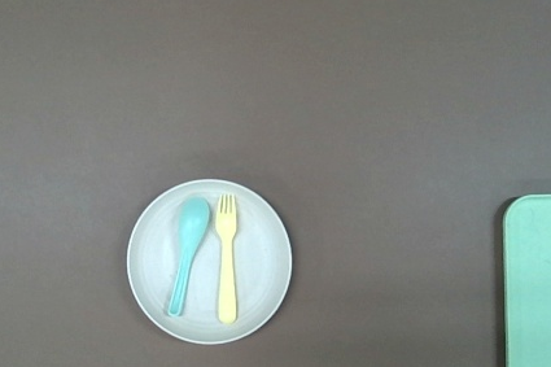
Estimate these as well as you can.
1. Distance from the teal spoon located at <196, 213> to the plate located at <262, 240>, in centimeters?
Roughly 8.8 centimeters.
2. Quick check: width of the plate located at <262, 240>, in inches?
Roughly 7.8 inches.
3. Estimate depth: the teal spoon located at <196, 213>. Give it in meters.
Roughly 0.608 meters.
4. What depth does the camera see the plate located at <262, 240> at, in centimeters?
Roughly 62.0 centimeters.
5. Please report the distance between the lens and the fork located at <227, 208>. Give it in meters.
Roughly 0.615 meters.
